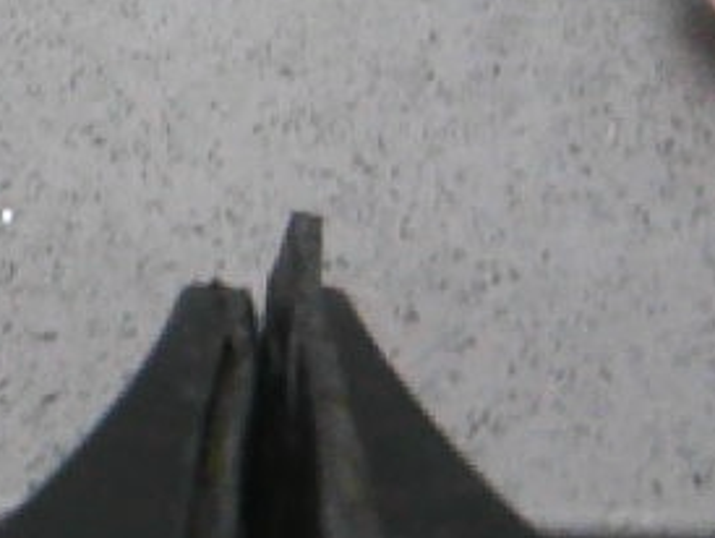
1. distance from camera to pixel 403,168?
10.4 inches
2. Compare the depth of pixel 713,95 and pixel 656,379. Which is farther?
pixel 713,95
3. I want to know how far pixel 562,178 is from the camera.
10.4 inches
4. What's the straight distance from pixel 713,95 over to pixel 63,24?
6.1 inches
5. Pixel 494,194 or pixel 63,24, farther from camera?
pixel 63,24
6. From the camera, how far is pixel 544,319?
9.0 inches
